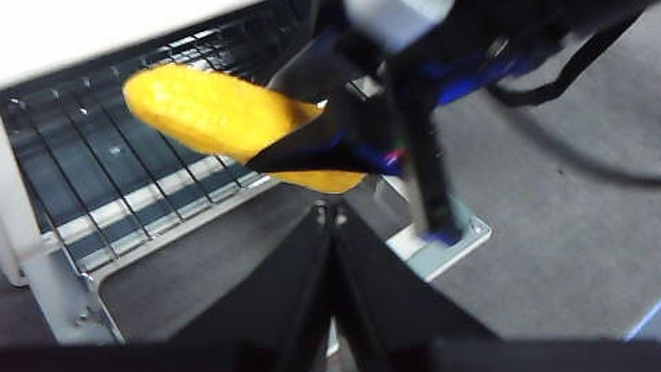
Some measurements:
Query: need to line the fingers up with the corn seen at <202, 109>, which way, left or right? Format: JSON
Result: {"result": "left"}
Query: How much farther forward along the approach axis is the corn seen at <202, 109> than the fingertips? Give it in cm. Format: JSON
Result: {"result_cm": 14.5}
